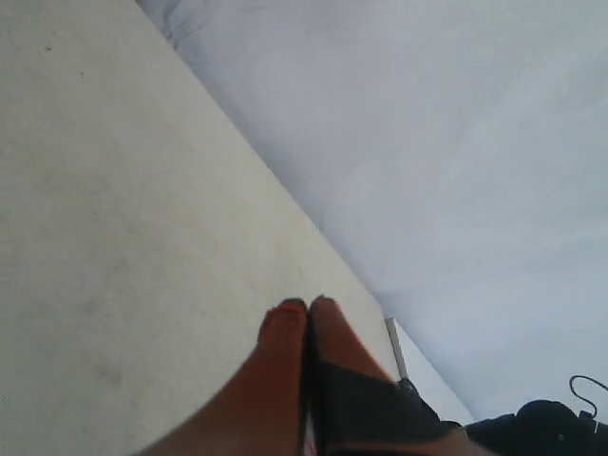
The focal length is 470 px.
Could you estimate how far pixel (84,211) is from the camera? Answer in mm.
It's roughly 353 mm from the lens.
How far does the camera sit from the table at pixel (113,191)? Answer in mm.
Its depth is about 395 mm.
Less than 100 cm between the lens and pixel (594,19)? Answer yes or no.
Yes.
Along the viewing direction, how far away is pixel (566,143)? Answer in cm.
Maybe 82.3 cm.
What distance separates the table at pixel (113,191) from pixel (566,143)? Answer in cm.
Just about 75.9 cm.
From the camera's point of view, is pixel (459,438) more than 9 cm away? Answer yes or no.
No.
